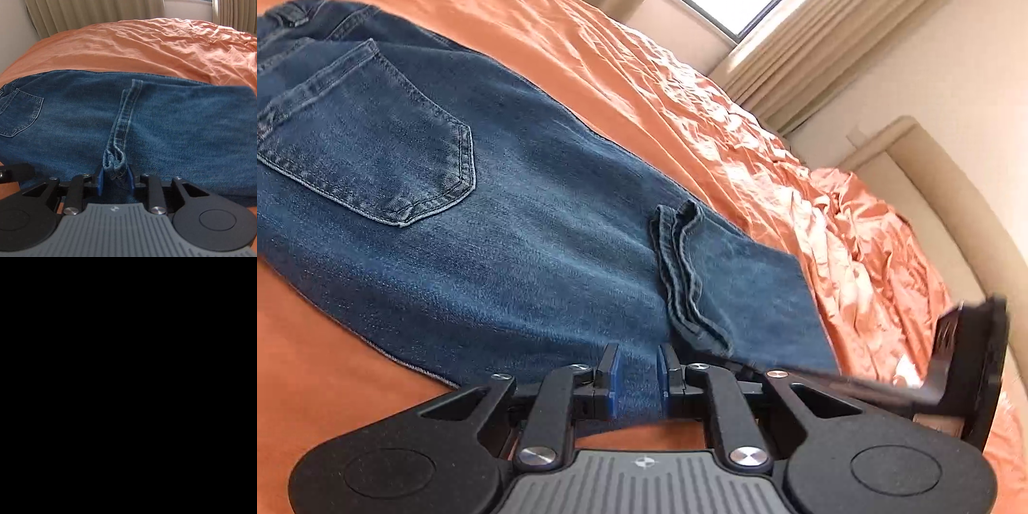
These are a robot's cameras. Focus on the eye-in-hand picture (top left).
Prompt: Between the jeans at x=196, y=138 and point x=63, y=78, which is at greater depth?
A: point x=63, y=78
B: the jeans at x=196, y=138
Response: A

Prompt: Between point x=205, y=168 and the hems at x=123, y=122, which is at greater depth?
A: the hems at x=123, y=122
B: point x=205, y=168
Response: A

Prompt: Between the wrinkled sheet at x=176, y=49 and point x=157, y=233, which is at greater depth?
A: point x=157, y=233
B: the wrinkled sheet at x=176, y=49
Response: B

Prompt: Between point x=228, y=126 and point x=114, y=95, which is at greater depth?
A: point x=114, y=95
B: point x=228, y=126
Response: A

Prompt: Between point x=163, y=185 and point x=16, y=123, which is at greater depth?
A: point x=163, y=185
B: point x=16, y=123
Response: B

